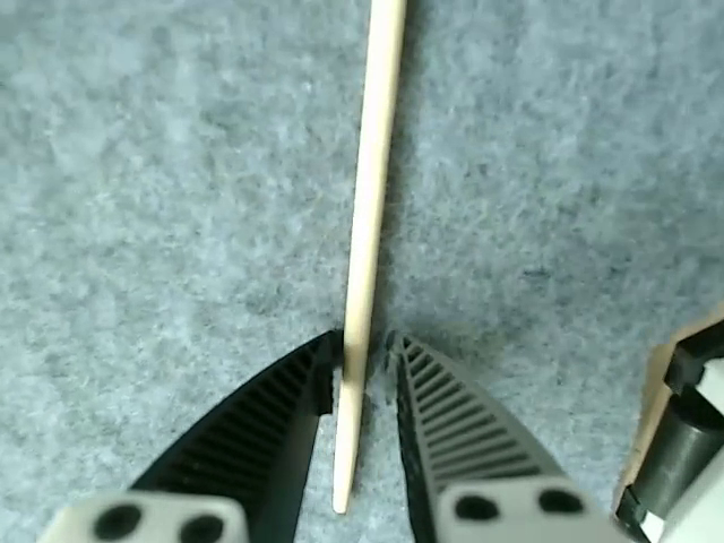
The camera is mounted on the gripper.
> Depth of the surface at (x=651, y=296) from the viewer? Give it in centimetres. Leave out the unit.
12.5
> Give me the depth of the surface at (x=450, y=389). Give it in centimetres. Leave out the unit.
10.2
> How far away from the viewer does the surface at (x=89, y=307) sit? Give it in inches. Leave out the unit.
4.2
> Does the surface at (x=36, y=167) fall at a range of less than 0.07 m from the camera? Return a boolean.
False
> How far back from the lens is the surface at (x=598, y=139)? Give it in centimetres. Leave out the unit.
10.5
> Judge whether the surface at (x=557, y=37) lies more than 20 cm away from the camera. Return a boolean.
False
